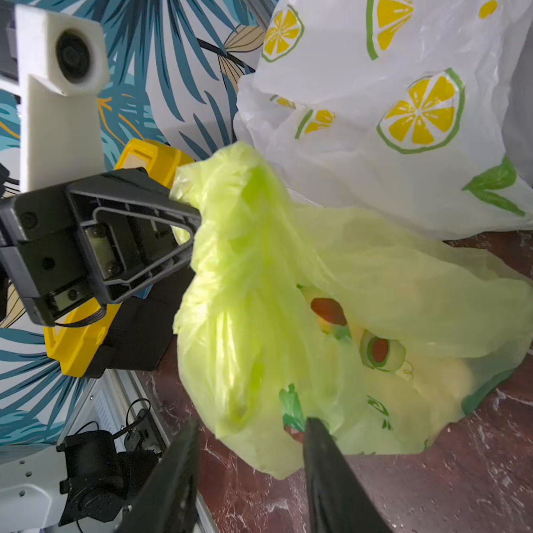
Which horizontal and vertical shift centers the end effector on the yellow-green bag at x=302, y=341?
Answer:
2.1 centimetres to the right and 0.7 centimetres up, roughly.
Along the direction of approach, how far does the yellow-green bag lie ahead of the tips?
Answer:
3.3 centimetres more.
